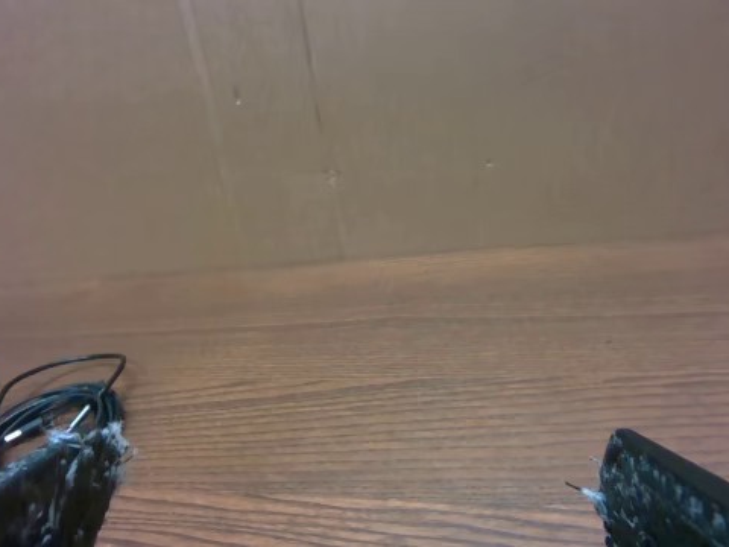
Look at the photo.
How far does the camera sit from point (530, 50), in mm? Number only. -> 514
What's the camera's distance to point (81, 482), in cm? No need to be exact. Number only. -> 8
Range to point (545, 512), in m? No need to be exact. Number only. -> 0.28
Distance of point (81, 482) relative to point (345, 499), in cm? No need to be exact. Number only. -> 26
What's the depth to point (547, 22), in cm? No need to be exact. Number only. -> 50
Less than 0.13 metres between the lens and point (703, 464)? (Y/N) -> N
